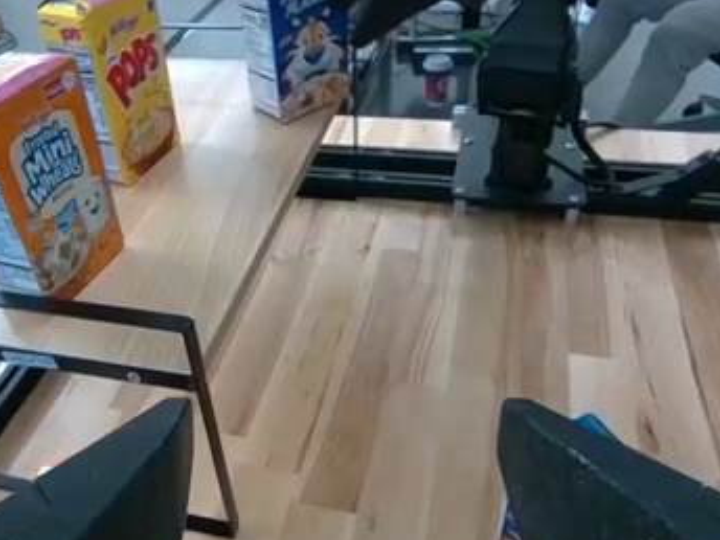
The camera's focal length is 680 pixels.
What's the z-distance of the yellow cereal box located at 101,15 from the camera? Reply in plain English.
It's 420 mm away.
What's the vertical misalignment between the gripper heading and the blue box located at 296,24, seen in the wrist cam? Reply in plain English.
Nudge it 86 mm up.
sideways offset the yellow cereal box located at 101,15 vs gripper
Reply in plain English.
Roughly 131 mm to the left for the yellow cereal box located at 101,15.
How much do the fingers need to go left or right to get in line with the blue box located at 296,24? Reply in plain English.
10 mm to the left, approximately.
To line the tool tip up with the yellow cereal box located at 101,15, do you move up or down in the image? Reply in plain English.
Direction: up.
Question for the scene: gripper goes 700 mm ahead in its facing direction — is the blue box located at 296,24 still beyond it? Yes or no?
no
